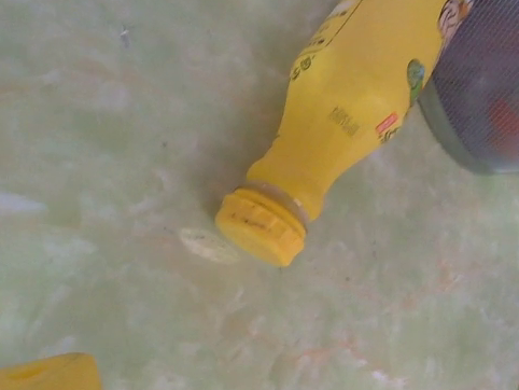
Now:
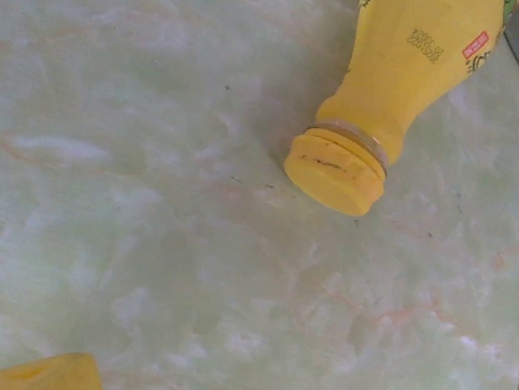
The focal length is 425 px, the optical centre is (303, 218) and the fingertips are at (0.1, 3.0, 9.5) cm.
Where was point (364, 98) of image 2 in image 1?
[289, 164]
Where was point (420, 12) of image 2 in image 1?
[340, 94]
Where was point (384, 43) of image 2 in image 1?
[309, 117]
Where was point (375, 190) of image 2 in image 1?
[296, 246]
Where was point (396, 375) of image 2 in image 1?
out of view
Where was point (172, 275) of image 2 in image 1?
[102, 322]
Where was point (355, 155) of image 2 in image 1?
[279, 217]
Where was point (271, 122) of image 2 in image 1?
[205, 176]
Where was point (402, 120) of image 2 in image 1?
[322, 183]
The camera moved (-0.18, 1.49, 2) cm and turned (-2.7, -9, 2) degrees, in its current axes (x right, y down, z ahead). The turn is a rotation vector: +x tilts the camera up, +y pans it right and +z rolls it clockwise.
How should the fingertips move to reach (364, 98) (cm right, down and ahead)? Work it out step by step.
In image 1: (289, 164)
Lens distortion: small
With the camera's turn undone = (289, 164) rotated by (2.7, 9, -2) degrees = (354, 142)
Disparity in y = 142 - 98 = 44 px
Pixels from centre = 142 - 218 = -76 px
Depth = (focal length × move down - pixels from centre × move ahead) / disparity = (425 × 1.49 - (-76) × 2) / 44 = (633.25 - (-152)) / 44 = 785.25 / 44 = 17.8 cm
Right of the camera = (x - centre x) × depth / focal length = (364 - 303) × 17.8 / 425 = 2.6 cm
Down from the camera = (y - centre y) × depth / focal length = (98 - 218) × 17.8 / 425 = -5.0 cm
Offset = (right, down, depth) - fingertips = (2.6, -5.0, 17.8) - (0.1, 3.0, 9.5) = (2.5, -8.0, 8.3) cm
Between the fingers? no
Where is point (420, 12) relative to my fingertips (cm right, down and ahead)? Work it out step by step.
In image 1: (340, 94)
Lens distortion: small
With the camera's turn undone = (340, 94) rotated by (2.7, 9, -2) degrees = (405, 66)
Disparity in y = 66 - 12 = 54 px
Pixels from centre = 66 - 218 = -152 px
Depth = (focal length × move down - pixels from centre × move ahead) / disparity = (425 × 1.49 - (-152) × 2) / 54 = (633.25 - (-304)) / 54 = 937.25 / 54 = 17.4 cm
Right of the camera = (x - centre x) × depth / focal length = (420 - 303) × 17.4 / 425 = 4.8 cm
Down from the camera = (y - centre y) × depth / focal length = (12 - 218) × 17.4 / 425 = -8.4 cm
Offset = (right, down, depth) - fingertips = (4.8, -8.4, 17.4) - (0.1, 3.0, 9.5) = (4.7, -11.4, 7.9) cm
Between the fingers? no
